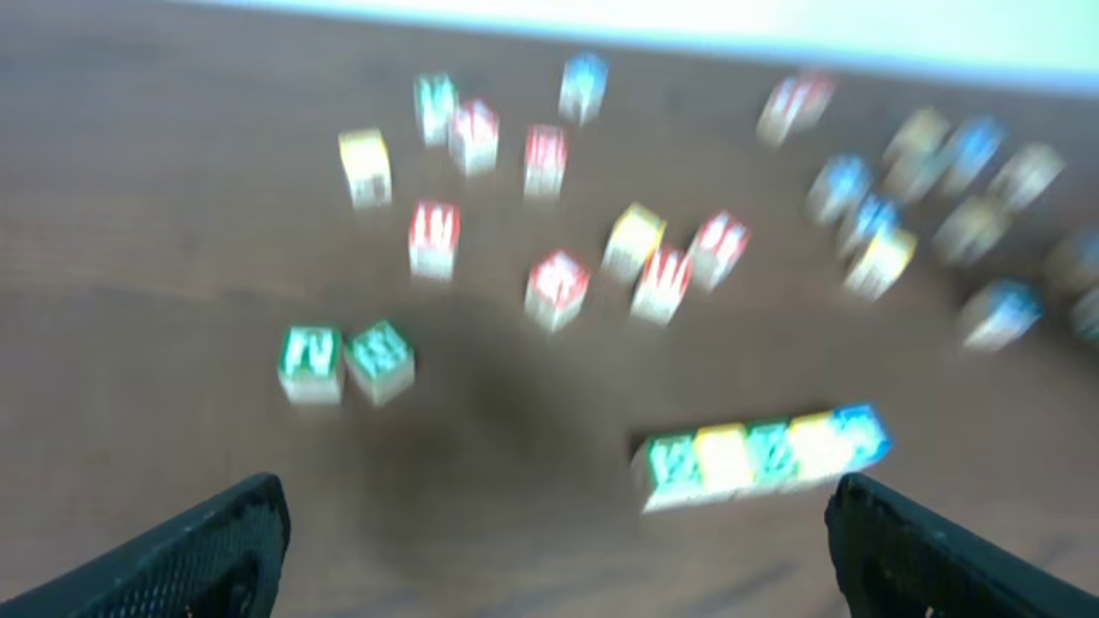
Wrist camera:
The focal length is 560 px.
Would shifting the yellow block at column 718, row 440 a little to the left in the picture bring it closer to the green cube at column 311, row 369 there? yes
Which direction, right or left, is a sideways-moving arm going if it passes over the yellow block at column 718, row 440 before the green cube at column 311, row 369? left
